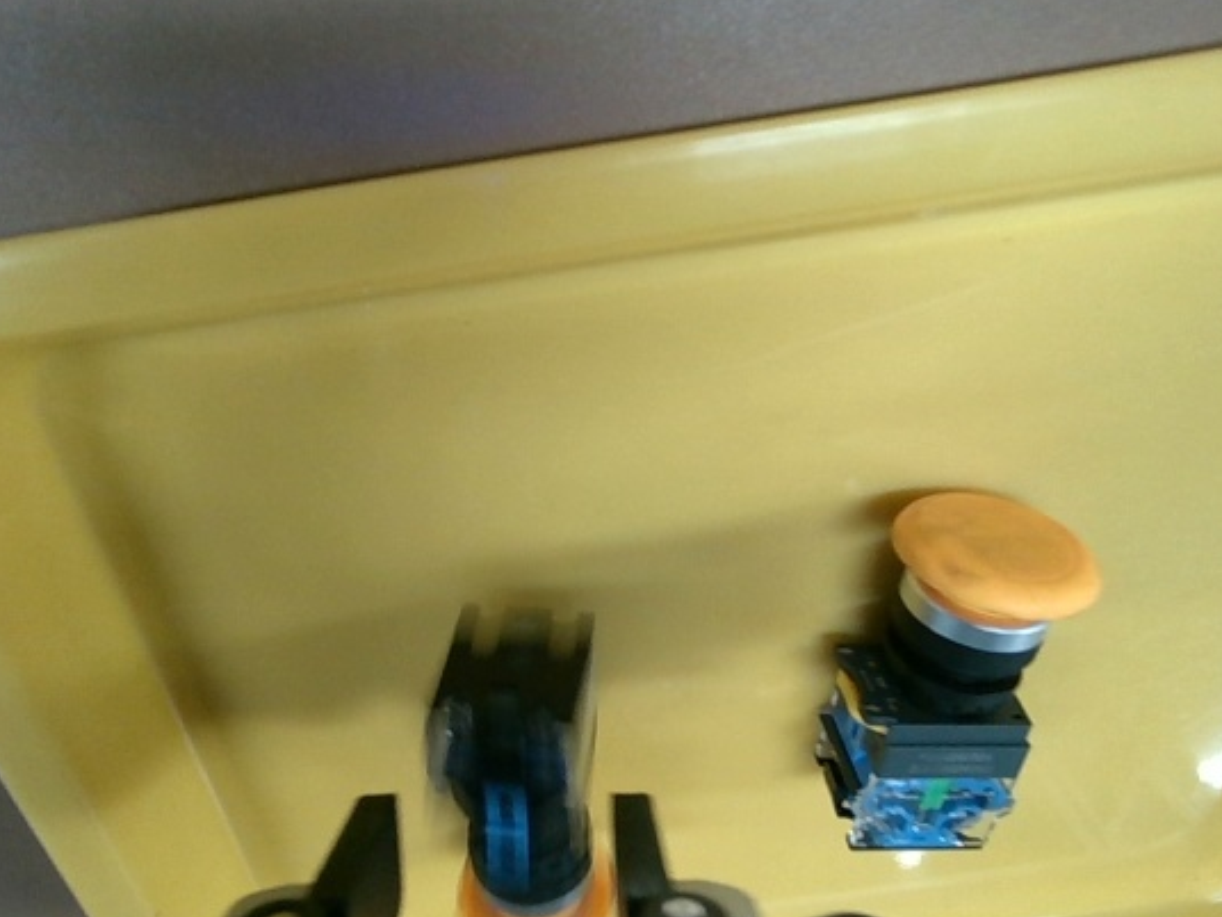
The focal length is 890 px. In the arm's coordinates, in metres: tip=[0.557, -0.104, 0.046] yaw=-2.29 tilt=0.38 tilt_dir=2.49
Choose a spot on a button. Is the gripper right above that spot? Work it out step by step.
Button: at (511, 794)
Going straight down, the gripper lands at: (503, 840)
Gap right in the picture ≈ 0.002 m
Gap up in the picture ≈ 0.010 m
Picture right, in the arm's axes = (cos(yaw), sin(yaw)) = (cos(-2.29), sin(-2.29)) = (-0.659, -0.752)
Picture up, in the arm's axes = (-sin(yaw), cos(yaw)) = (0.752, -0.659)
Move = gap right × picture right + gap up × picture up = 0.002 × (-0.659, -0.752) + 0.010 × (0.752, -0.659) = (0.006, -0.008) m
New position = tip + move = (0.557, -0.104) + (0.006, -0.008) = (0.563, -0.112) m
Length of the move = √(0.006² + (-0.008)²) = 0.010 m
Lined up (within 0.02 m)? 0.010 < 0.02, so yes
